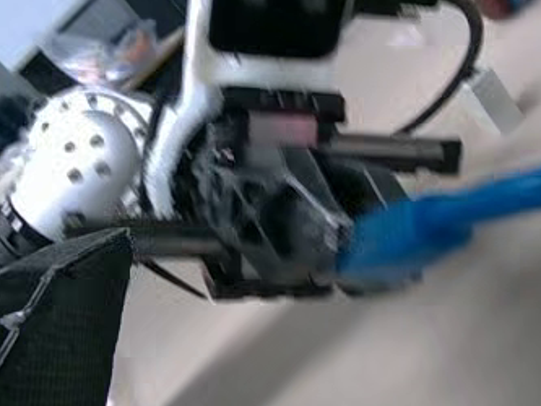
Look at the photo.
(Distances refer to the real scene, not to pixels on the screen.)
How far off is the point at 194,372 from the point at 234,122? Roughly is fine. 21 centimetres.
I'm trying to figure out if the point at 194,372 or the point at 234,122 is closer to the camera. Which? The point at 234,122.
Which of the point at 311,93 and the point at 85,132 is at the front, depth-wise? The point at 311,93.
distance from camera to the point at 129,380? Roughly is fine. 41 centimetres.
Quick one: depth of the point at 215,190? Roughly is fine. 18 centimetres.
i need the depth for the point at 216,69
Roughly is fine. 20 centimetres.
